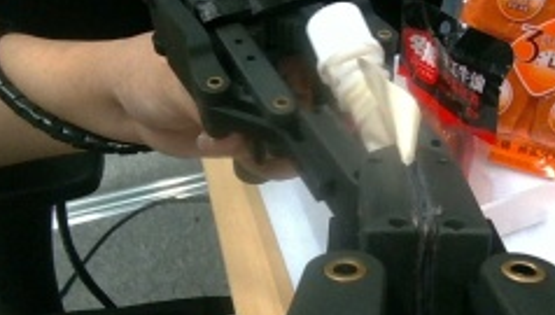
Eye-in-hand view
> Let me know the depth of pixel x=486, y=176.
around 32.2 centimeters
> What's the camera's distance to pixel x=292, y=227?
around 40.6 centimeters
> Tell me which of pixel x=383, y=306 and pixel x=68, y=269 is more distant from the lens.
pixel x=68, y=269
